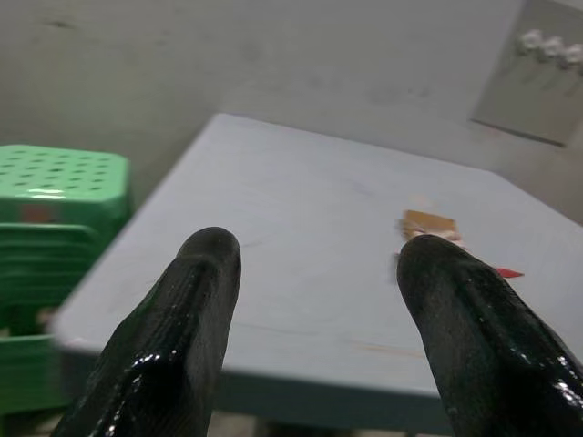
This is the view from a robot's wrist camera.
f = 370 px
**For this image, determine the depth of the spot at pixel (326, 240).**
41.0 centimetres

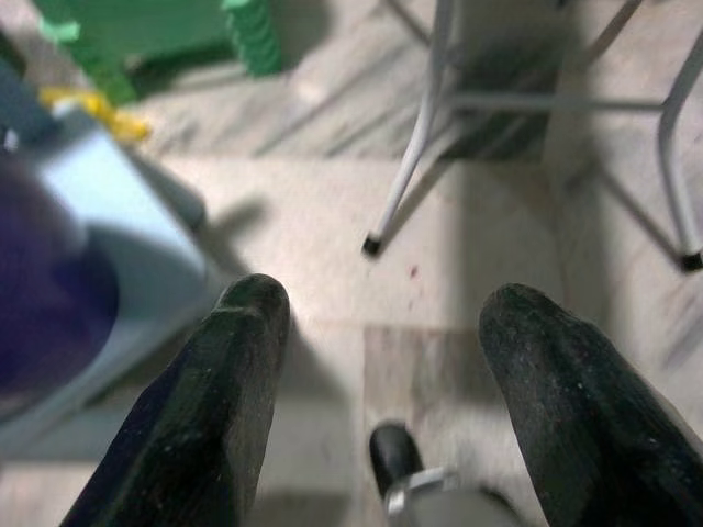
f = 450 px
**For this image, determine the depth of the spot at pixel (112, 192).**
45.7 centimetres

